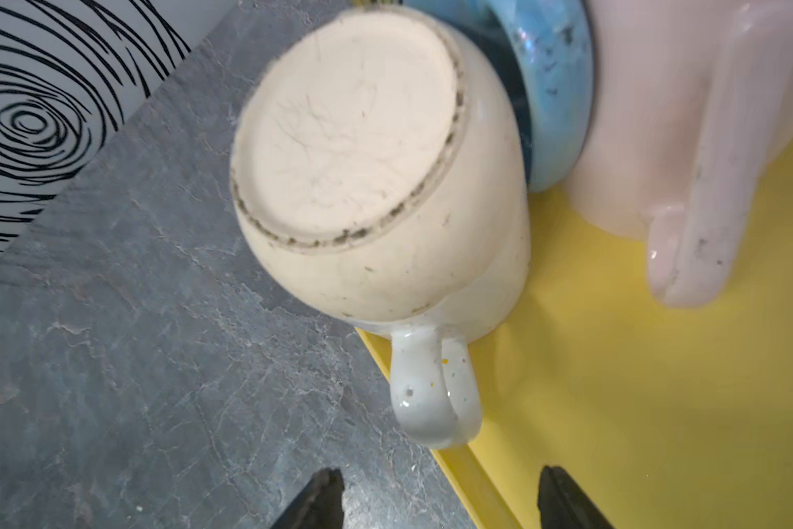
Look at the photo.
Best lateral move for the gripper to line up with the yellow tray at [708, 408]: right.
Vertical direction of the upside-down cream speckled mug at [374, 193] from the yellow tray at [708, 408] in the frame: up
Best lateral move for the gripper to clear the upside-down cream speckled mug at [374, 193]: right.
the upside-down cream speckled mug at [374, 193] is the destination; in depth from the camera, the yellow tray at [708, 408] goes closer
